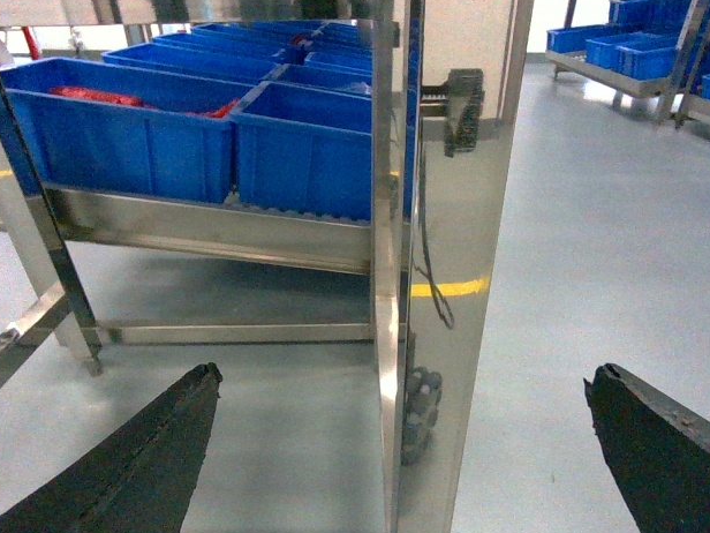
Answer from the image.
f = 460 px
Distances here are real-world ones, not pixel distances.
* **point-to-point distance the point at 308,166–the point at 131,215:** 34 cm
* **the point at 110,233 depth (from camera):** 88 cm
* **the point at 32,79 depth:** 96 cm
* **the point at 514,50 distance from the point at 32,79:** 112 cm
